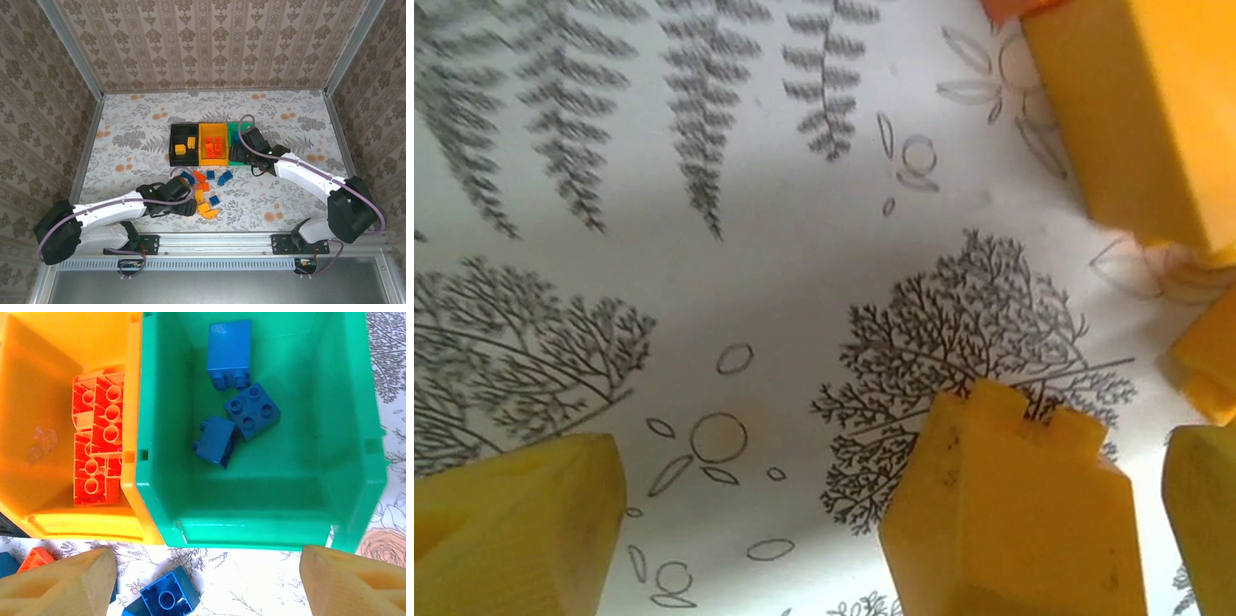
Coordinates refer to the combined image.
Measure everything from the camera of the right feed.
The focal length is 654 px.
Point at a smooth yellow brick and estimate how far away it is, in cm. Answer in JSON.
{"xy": [1009, 523], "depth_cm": 9.0}
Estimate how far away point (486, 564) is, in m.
0.064
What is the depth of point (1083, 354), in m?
0.119
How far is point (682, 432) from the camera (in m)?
0.107
